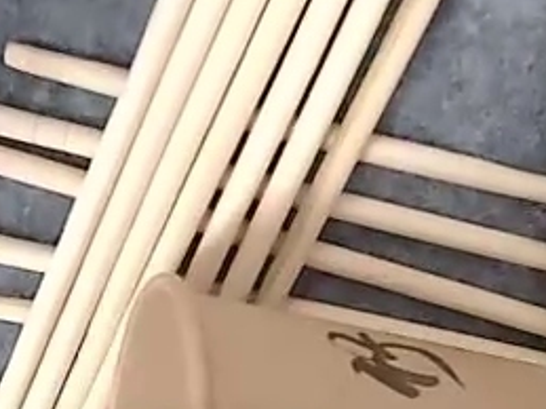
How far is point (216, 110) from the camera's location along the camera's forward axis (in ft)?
0.62

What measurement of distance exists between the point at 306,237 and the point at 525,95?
0.168 ft

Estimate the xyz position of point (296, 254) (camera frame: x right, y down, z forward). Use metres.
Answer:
(0.005, 0.010, 0.200)

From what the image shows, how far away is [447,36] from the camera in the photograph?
0.19 metres

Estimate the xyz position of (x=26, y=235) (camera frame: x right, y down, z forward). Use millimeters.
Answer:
(-52, 6, 199)

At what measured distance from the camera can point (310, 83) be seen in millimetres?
188

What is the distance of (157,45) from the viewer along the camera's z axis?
0.18 metres

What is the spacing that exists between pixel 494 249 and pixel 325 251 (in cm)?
3.5

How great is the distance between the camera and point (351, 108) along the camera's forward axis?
7.49 inches

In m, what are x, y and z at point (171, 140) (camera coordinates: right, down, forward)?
(-0.020, -0.013, 0.190)

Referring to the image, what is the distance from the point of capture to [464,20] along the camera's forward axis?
18.6cm

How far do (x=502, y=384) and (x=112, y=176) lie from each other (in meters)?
0.09

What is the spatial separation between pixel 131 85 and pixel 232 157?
2.5 centimetres

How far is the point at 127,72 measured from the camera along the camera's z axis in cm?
18.6

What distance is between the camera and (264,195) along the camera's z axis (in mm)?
195

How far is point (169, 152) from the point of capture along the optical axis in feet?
0.63

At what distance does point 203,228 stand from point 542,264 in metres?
0.07
